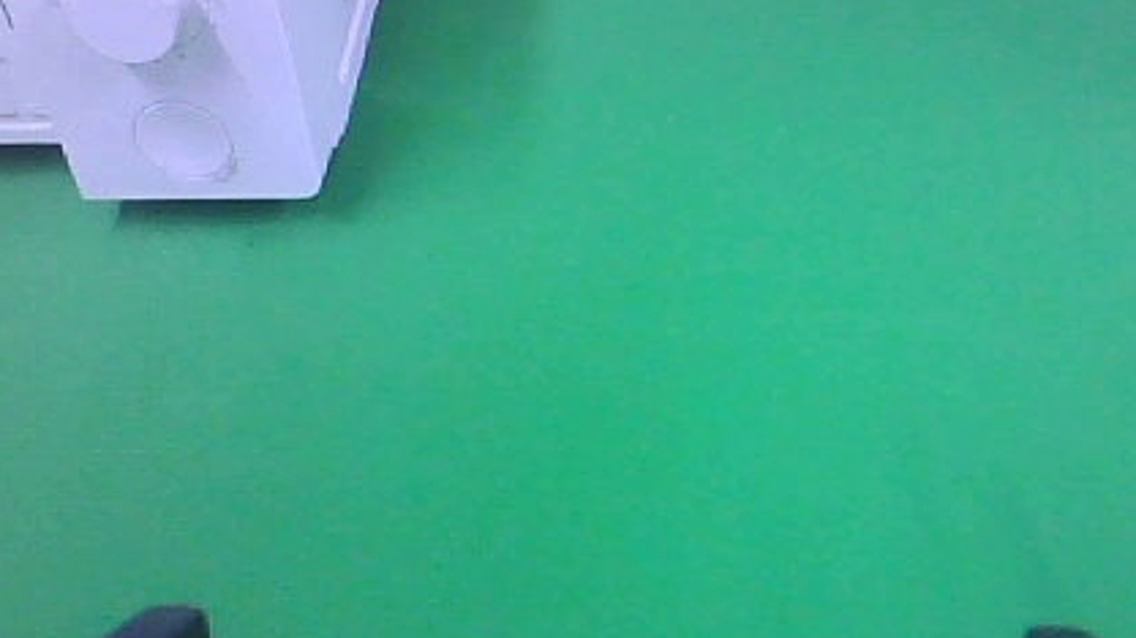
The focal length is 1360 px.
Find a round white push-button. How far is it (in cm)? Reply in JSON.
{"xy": [183, 140], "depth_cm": 49.7}
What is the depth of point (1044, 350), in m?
0.485
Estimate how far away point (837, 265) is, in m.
0.515
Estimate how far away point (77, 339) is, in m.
0.496
